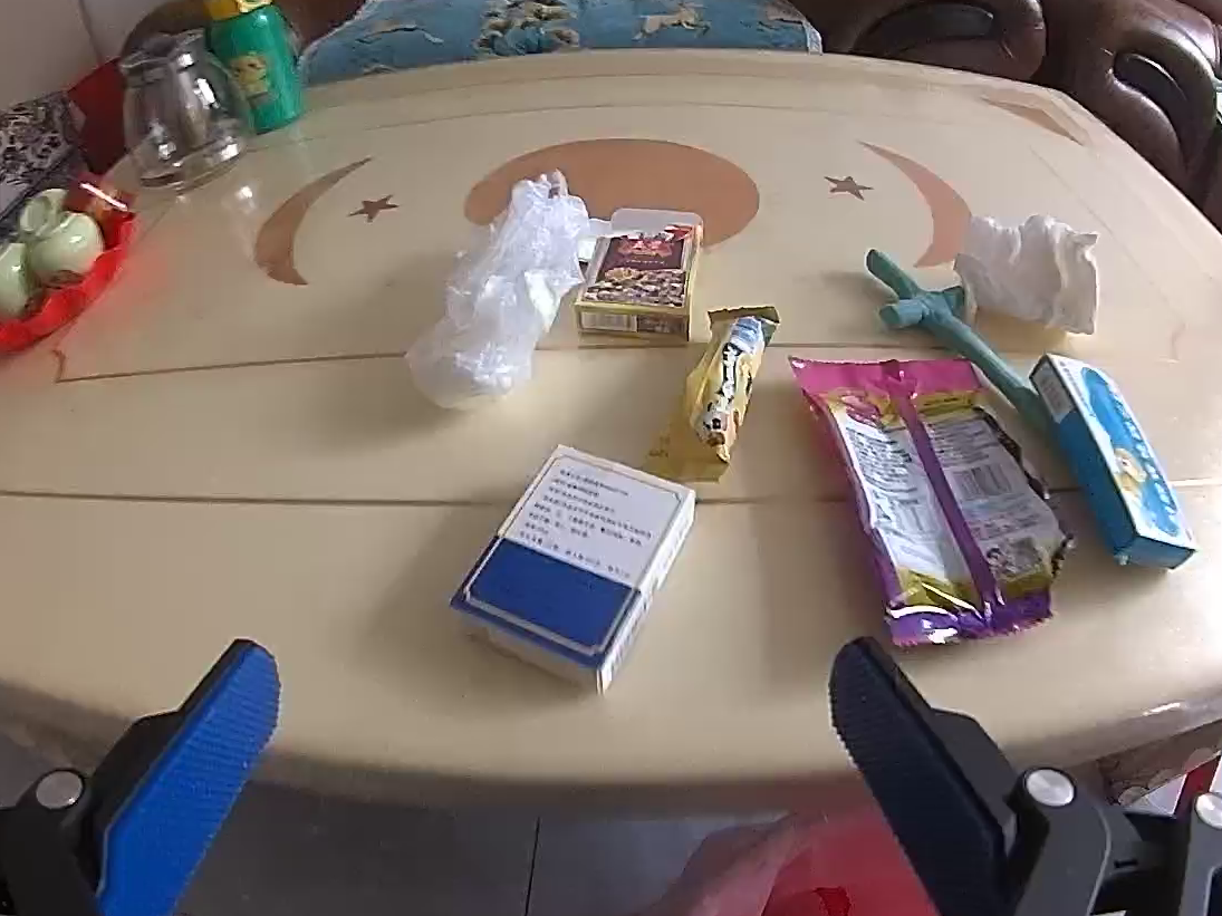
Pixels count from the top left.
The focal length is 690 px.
**Would the teal box at (1114, 459) mostly fit inside a crop of the image's left half?**
No.

**Suppose a lens blur is added that grows stronger with distance from the camera. Which of the green bottle at (251, 46) or the crumpled tissue would be less blurred?**
The crumpled tissue.

**If this photo were flipped upside down, would the green bottle at (251, 46) appear above the crumpled tissue?**
No.

**If every pixel's y were replaced by height minus y, which side would the crumpled tissue land on, right or left?**
Right.

**Suppose a person claims the green bottle at (251, 46) is closer to the lens than the purple snack wrapper at (941, 498). Is that person wrong or right?**
Wrong.

**To approach the teal box at (1114, 459), should a gripper at the image's centre head left or right in the picture?**
Right.

